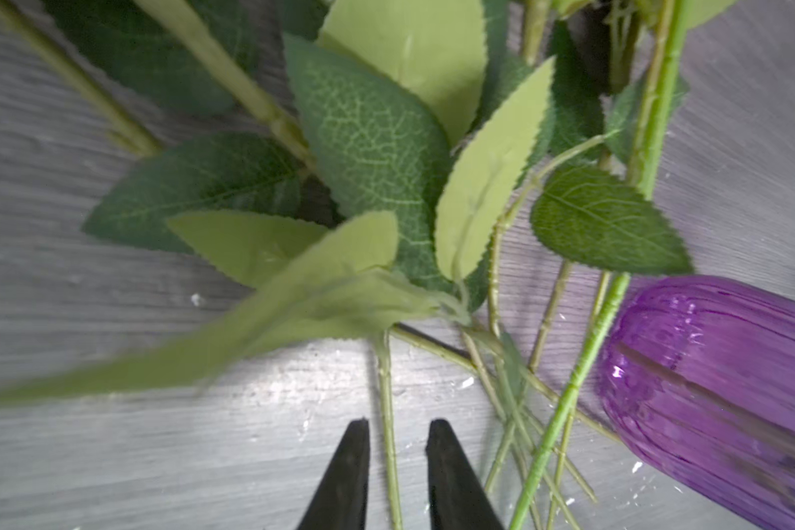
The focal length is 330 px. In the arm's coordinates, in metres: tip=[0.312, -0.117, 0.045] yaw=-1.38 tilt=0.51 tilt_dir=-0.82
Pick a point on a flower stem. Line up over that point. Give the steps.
Flower stem: pixel (269, 112)
Going straight down, the gripper lands at: (351, 376)
Error right in the picture ≈ -0.026 m
Error up in the picture ≈ 0.082 m
Picture right, in the arm's axes = (cos(yaw), sin(yaw)) = (cos(-1.38), sin(-1.38)) = (0.190, -0.982)
Picture up, in the arm's axes = (-sin(yaw), cos(yaw)) = (0.982, 0.190)
Move = error right × picture right + error up × picture up = -0.026 × (0.190, -0.982) + 0.082 × (0.982, 0.190) = (0.076, 0.041) m
Target = tip + move = (0.312, -0.117) + (0.076, 0.041) = (0.388, -0.076) m
Distance to move = √(0.076² + 0.041²) = 0.086 m
Already lined up (within 0.02 m)? 0.086 ≥ 0.02, so no
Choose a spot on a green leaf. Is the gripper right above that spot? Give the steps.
Green leaf: pixel (595, 220)
Going straight down, the gripper lands at: (351, 376)
Error right in the picture ≈ 0.062 m
Error up in the picture ≈ 0.056 m
Picture right, in the arm's axes = (cos(yaw), sin(yaw)) = (cos(-1.38), sin(-1.38)) = (0.190, -0.982)
Picture up, in the arm's axes = (-sin(yaw), cos(yaw)) = (0.982, 0.190)
Move = error right × picture right + error up × picture up = 0.062 × (0.190, -0.982) + 0.056 × (0.982, 0.190) = (0.067, -0.050) m
Target = tip + move = (0.312, -0.117) + (0.067, -0.050) = (0.379, -0.167) m
Distance to move = √(0.067² + (-0.050)²) = 0.084 m
Lined up (within 0.02 m)? 0.084 ≥ 0.02, so no
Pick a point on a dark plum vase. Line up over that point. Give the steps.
Dark plum vase: pixel (731, 393)
Going straight down, the gripper lands at: (351, 376)
Error right in the picture ≈ 0.163 m
Error up in the picture ≈ -0.022 m
Picture right, in the arm's axes = (cos(yaw), sin(yaw)) = (cos(-1.38), sin(-1.38)) = (0.190, -0.982)
Picture up, in the arm's axes = (-sin(yaw), cos(yaw)) = (0.982, 0.190)
Move = error right × picture right + error up × picture up = 0.163 × (0.190, -0.982) + (-0.022) × (0.982, 0.190) = (0.009, -0.164) m
Target = tip + move = (0.312, -0.117) + (0.009, -0.164) = (0.321, -0.281) m
Distance to move = √(0.009² + (-0.164)²) = 0.164 m
Already lined up (within 0.02 m)? 0.164 ≥ 0.02, so no
